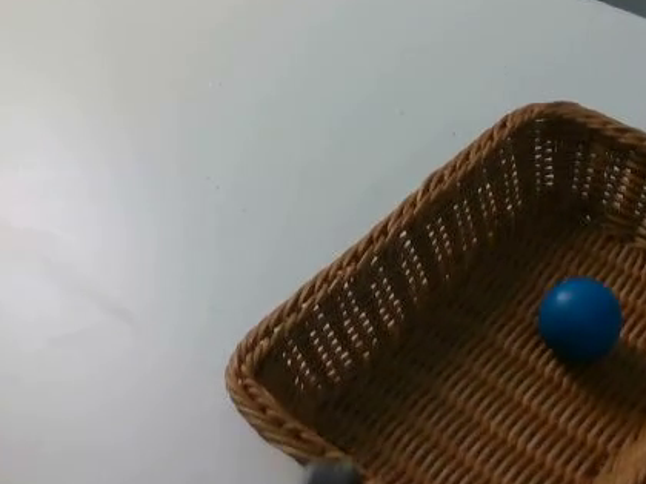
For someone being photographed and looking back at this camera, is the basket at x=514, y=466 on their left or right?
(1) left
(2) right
1

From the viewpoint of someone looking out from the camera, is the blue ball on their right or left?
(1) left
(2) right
2

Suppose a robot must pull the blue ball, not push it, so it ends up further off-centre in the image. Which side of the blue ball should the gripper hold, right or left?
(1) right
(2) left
1

